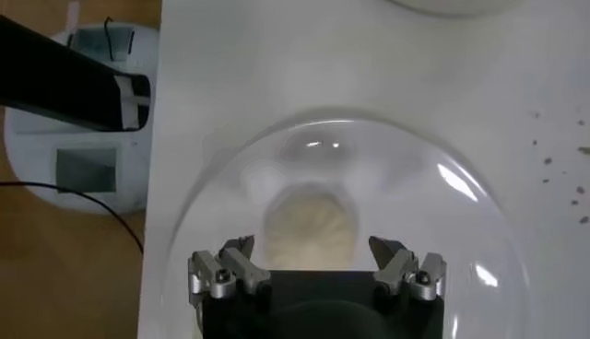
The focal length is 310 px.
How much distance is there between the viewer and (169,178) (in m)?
0.305

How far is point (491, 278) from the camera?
0.912 feet

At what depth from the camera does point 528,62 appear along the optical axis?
1.066 feet

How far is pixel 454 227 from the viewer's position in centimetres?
28.6

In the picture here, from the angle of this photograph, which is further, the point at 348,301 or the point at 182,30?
the point at 182,30

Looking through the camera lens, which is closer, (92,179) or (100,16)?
(92,179)

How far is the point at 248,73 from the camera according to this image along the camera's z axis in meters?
0.324

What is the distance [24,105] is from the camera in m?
0.650

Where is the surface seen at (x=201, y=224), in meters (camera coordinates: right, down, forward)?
(-0.088, 0.046, 0.276)

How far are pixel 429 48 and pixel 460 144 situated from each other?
0.110m

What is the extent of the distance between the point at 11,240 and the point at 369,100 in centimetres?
130.6

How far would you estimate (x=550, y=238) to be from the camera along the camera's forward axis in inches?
11.52

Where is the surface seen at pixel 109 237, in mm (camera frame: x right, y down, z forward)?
(-642, 217, 1029)

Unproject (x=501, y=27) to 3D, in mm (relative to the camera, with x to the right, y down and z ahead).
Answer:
(223, -160, 332)

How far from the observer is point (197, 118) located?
0.316 m

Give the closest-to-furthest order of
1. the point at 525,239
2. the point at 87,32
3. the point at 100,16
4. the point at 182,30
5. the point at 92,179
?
the point at 525,239, the point at 182,30, the point at 92,179, the point at 87,32, the point at 100,16

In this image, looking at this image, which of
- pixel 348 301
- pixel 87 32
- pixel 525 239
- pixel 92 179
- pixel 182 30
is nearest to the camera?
pixel 348 301

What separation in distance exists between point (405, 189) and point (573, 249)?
0.172m

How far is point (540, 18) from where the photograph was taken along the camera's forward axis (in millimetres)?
334

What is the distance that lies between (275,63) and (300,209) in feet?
0.520

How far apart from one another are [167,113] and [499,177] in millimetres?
344

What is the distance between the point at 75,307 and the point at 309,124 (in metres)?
1.134
